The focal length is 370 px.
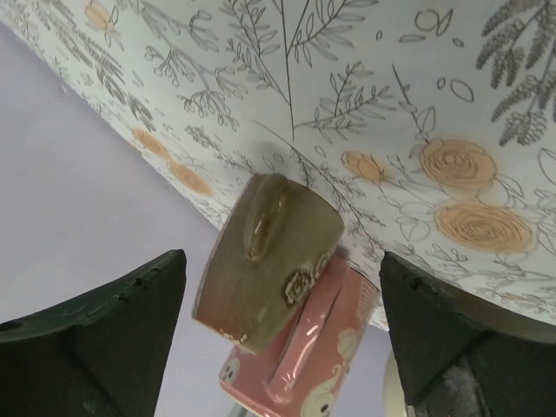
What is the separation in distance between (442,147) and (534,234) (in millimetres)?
55

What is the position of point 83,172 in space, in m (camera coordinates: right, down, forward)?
(-0.141, -0.026, 0.274)

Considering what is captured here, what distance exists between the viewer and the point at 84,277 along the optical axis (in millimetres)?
283

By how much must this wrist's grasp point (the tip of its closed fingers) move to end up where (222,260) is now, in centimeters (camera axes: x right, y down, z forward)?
(-2.9, 0.5, 3.7)

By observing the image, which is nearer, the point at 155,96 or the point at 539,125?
the point at 539,125

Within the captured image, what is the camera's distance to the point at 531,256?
15.5 centimetres

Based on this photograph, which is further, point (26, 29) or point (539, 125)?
point (26, 29)

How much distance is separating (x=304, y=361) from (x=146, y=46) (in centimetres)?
20.1

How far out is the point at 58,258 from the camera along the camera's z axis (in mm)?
266

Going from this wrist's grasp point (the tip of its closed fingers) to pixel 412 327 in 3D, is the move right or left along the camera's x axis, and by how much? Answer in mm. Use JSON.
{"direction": "right", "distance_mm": 38}

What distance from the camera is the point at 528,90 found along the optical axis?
0.313 ft

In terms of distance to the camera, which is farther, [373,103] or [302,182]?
[302,182]

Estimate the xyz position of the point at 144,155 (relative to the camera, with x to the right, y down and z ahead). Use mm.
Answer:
(-103, -41, 292)

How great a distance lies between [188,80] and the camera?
17.2 centimetres

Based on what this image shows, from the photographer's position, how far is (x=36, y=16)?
0.630ft

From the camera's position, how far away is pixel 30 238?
251mm

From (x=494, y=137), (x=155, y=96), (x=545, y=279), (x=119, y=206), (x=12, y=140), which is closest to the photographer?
(x=494, y=137)

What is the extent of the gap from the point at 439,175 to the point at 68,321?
128 millimetres

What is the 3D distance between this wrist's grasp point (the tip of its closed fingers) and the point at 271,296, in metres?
0.046

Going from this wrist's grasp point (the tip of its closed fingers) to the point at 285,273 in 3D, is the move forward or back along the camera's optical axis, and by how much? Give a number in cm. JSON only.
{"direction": "forward", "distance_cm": 4.2}

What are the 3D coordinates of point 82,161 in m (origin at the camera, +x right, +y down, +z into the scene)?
(-0.141, -0.034, 0.273)

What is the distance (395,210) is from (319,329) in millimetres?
106

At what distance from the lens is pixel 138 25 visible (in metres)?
0.155

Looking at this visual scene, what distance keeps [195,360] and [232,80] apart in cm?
32.1

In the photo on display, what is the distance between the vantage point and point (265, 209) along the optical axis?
18.8 cm

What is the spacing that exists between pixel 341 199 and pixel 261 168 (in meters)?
0.049

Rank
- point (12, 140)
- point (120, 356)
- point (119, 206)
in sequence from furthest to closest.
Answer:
point (119, 206)
point (12, 140)
point (120, 356)
